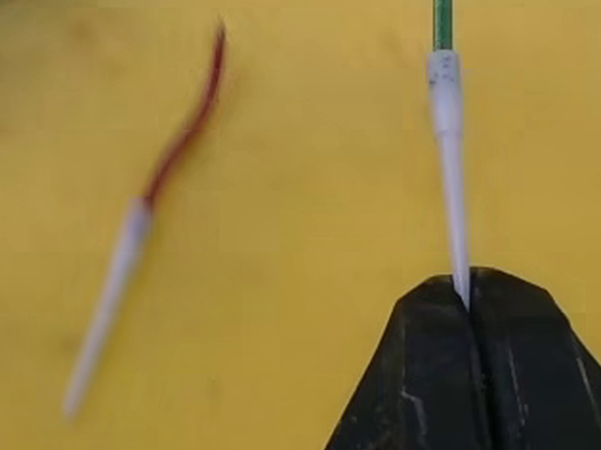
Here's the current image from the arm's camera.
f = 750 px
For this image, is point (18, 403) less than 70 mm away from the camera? No
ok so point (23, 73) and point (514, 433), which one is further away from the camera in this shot Point (23, 73)
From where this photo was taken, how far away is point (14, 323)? 147 mm
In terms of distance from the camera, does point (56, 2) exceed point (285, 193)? Yes
